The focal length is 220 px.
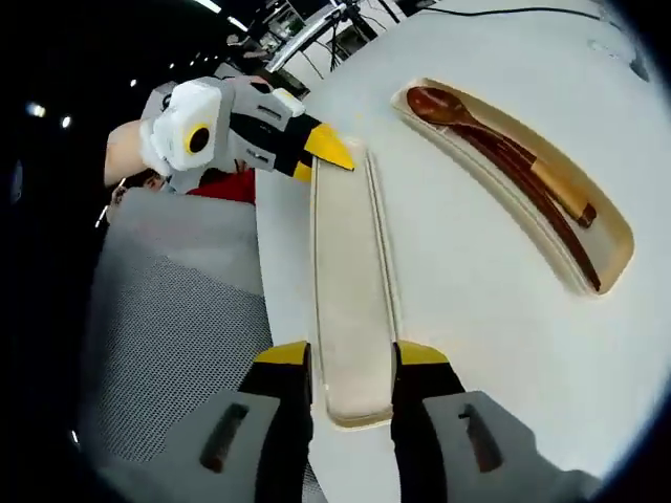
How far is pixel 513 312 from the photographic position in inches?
3.82

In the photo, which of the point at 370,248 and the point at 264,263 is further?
the point at 264,263

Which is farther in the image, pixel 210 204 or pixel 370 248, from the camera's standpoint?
pixel 210 204

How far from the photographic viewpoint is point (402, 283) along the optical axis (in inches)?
5.94

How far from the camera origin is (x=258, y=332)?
0.234 m

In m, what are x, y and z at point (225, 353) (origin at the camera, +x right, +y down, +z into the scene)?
(-0.132, 0.119, 0.197)

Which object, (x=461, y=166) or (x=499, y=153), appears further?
(x=461, y=166)

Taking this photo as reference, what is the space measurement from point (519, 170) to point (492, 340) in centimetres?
10.9

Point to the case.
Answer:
(608, 225)

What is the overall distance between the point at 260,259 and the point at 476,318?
260 mm

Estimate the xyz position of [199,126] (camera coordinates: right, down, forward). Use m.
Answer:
(-0.108, -0.088, 0.119)

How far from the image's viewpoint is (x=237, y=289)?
10.32 inches

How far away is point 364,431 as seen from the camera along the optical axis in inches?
4.81

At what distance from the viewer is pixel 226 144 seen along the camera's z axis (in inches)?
6.85

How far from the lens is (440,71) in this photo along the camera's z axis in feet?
0.619

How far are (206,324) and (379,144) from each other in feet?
0.913

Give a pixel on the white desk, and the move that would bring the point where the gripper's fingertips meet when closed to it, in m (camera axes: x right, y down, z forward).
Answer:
(461, 314), offset (0.060, -0.013, -0.010)

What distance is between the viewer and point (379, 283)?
0.138 m

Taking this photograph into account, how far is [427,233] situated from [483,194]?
0.051 meters

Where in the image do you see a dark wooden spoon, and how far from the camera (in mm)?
[446, 110], 143 mm
